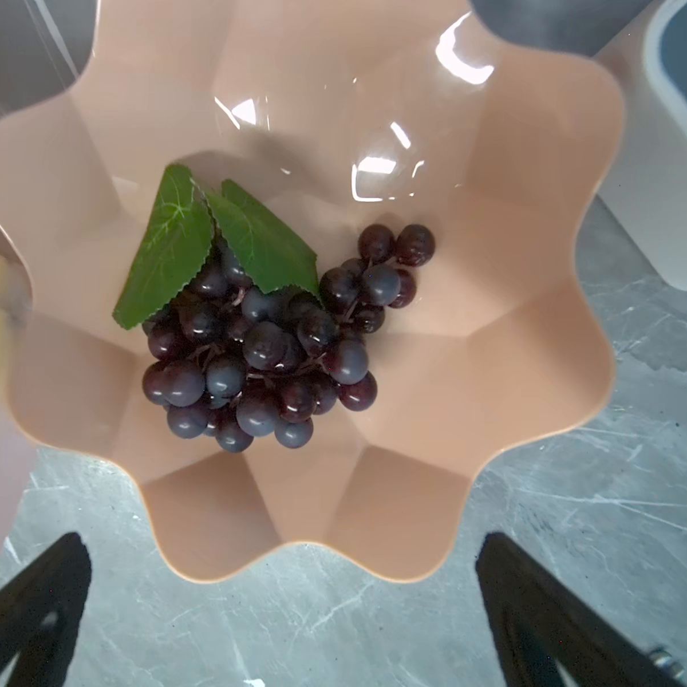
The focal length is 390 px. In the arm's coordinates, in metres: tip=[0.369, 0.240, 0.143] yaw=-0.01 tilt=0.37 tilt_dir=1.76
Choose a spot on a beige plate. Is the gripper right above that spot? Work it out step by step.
Beige plate: pixel (364, 108)
Where the gripper would land: (306, 437)
Error right in the picture ≈ 0.027 m
Error up in the picture ≈ 0.143 m
Picture right, in the arm's axes = (cos(yaw), sin(yaw)) = (cos(-0.01), sin(-0.01)) = (1.000, -0.010)
Picture up, in the arm's axes = (-sin(yaw), cos(yaw)) = (0.010, 1.000)
Move = error right × picture right + error up × picture up = 0.027 × (1.000, -0.010) + 0.143 × (0.010, 1.000) = (0.028, 0.143) m
Target = tip + move = (0.369, 0.240) + (0.028, 0.143) = (0.397, 0.383) m
Distance to move = √(0.028² + 0.143²) = 0.146 m
Lined up (within 0.02 m)? 0.146 ≥ 0.02, so no
